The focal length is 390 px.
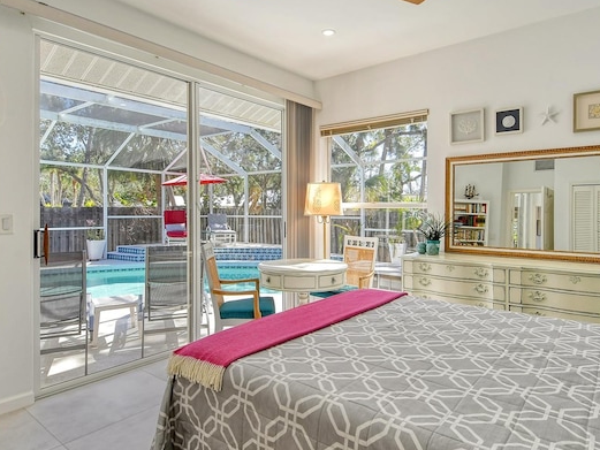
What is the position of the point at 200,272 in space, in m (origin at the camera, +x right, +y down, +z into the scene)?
(-0.87, 0.42, 3.50)

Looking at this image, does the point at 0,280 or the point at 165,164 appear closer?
the point at 0,280

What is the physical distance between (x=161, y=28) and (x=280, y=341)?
9.06 ft

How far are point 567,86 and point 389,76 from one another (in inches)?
62.7

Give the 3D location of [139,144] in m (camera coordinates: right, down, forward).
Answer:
(-1.32, -0.66, 3.24)

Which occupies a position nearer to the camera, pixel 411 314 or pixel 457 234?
pixel 411 314

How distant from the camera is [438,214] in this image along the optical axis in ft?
12.5

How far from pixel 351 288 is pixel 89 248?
7.56ft

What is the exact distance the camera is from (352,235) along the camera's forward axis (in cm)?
448

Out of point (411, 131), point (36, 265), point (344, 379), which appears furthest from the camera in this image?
point (411, 131)

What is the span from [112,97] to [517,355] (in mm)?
3176

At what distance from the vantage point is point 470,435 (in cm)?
97

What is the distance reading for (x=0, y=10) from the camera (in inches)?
93.3

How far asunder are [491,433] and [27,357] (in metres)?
2.72

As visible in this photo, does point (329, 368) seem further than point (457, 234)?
No

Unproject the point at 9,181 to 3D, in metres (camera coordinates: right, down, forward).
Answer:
(-1.80, -0.27, 2.45)

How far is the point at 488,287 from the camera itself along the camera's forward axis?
10.1 feet

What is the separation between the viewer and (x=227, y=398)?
139 cm

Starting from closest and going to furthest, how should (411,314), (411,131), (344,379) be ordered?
(344,379), (411,314), (411,131)

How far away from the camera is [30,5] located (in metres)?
2.36

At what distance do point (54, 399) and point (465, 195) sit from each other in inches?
142

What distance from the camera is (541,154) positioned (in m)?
3.21

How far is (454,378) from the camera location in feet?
4.28
